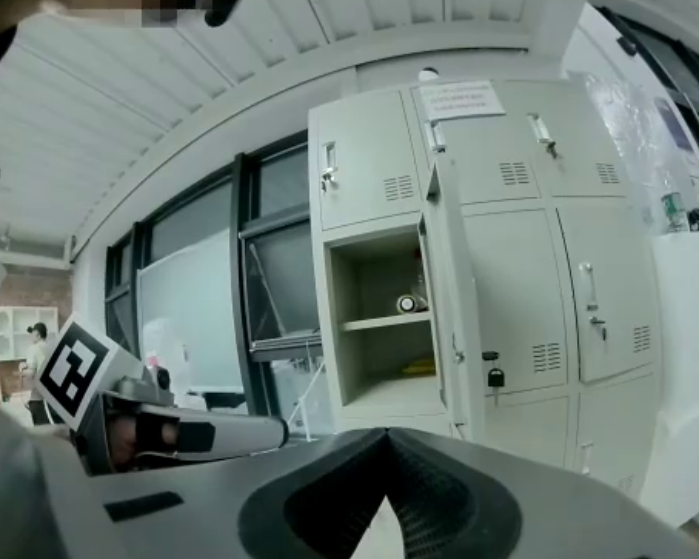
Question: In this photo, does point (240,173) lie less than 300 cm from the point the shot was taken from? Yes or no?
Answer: Yes.

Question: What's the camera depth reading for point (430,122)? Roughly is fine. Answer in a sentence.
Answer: The camera is 56 cm from point (430,122).

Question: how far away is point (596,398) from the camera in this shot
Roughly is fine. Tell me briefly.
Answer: Maybe 31 cm.

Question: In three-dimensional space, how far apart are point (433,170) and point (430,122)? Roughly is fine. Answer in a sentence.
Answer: They're about 38 cm apart.

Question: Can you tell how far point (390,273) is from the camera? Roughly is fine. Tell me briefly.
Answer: About 91 cm from the camera.

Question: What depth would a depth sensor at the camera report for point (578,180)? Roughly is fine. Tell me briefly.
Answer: Depth: 41 cm.

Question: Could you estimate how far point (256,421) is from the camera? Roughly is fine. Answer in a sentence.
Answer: It's 14 cm away.

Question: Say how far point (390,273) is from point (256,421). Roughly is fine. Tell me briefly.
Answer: Close to 81 cm.

